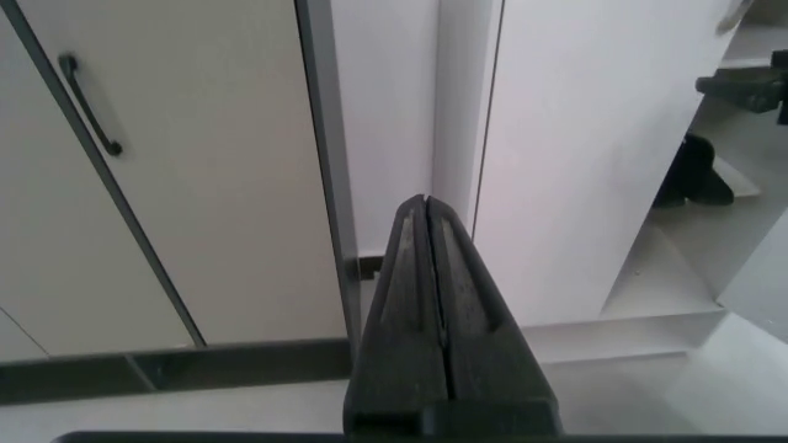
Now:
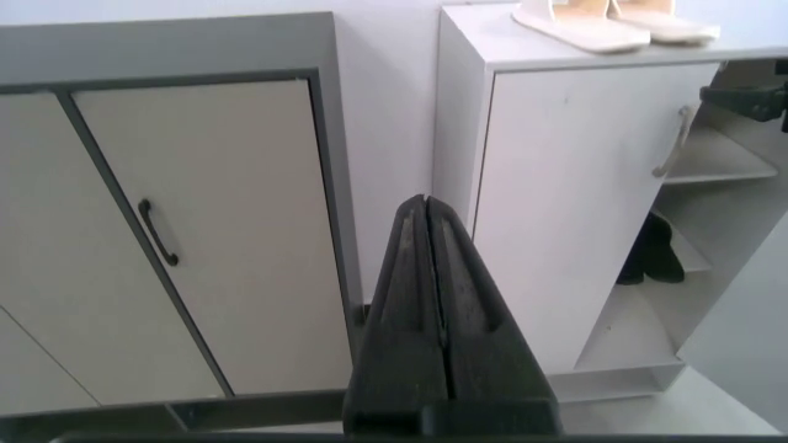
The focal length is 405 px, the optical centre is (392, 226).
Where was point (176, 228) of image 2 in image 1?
[115, 98]
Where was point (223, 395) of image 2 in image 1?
[193, 345]
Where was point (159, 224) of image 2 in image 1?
[92, 95]
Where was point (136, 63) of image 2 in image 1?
out of view
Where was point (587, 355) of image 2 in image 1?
[613, 302]
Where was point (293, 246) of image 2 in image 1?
[263, 130]
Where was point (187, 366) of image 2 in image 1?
[147, 304]
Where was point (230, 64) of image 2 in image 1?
out of view
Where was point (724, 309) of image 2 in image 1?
[784, 223]
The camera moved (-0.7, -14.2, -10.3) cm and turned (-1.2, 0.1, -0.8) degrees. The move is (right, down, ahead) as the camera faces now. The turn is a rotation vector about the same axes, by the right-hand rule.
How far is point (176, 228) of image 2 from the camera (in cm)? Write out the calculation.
In image 1: (115, 98)
Lens distortion: small
Without the rotation = (115, 98) rotated by (1.2, -0.1, 0.8) degrees = (114, 85)
Disparity in y = 85 - 228 = -143 px
Pixels from centre = 85 - 226 = -141 px
Depth = (focal length * move down - pixels from centre * move ahead) / disparity = (405 * (-14.2) - (-141) * (-10.3)) / (-143) = (-5751 - 1452.3) / (-143) = -7203.3 / (-143) = 50.4 cm
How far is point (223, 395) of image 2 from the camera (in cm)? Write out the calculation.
In image 1: (193, 345)
Lens distortion: small
Without the rotation = (193, 345) rotated by (1.2, -0.1, 0.8) degrees = (192, 333)
Disparity in y = 333 - 395 = -62 px
Pixels from centre = 333 - 226 = 107 px
Depth = (focal length * move down - pixels from centre * move ahead) / disparity = (405 * (-14.2) - 107 * (-10.3)) / (-62) = (-5751 - (-1102.1)) / (-62) = -4648.9 / (-62) = 75.0 cm
